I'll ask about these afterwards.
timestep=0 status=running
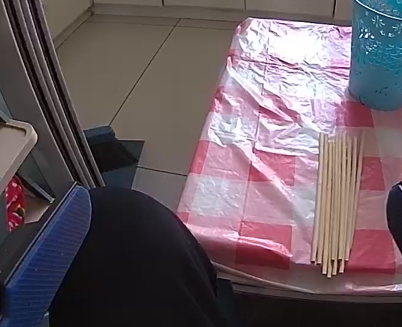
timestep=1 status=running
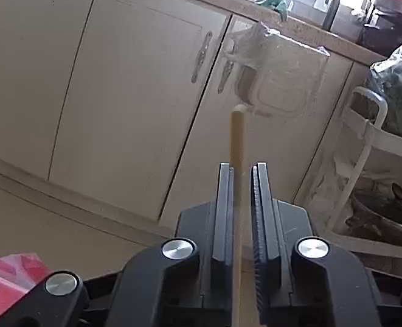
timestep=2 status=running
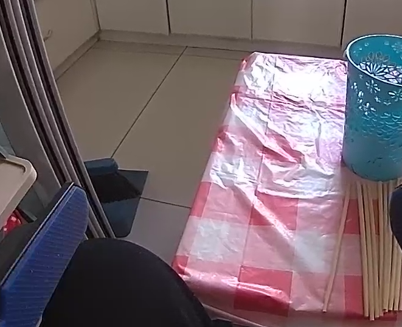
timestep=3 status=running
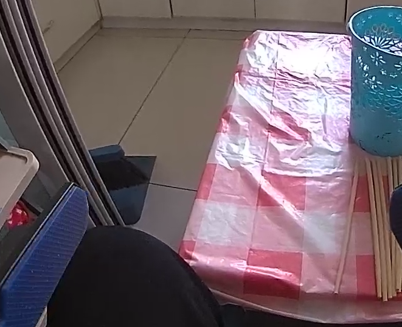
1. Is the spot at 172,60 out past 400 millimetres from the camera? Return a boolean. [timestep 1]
True
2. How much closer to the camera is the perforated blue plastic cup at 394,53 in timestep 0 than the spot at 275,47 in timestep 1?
383 millimetres
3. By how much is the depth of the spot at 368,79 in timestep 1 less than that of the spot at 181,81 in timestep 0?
413 millimetres
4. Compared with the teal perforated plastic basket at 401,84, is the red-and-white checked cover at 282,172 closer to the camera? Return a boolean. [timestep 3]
False
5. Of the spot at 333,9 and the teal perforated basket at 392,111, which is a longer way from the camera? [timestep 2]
The spot at 333,9
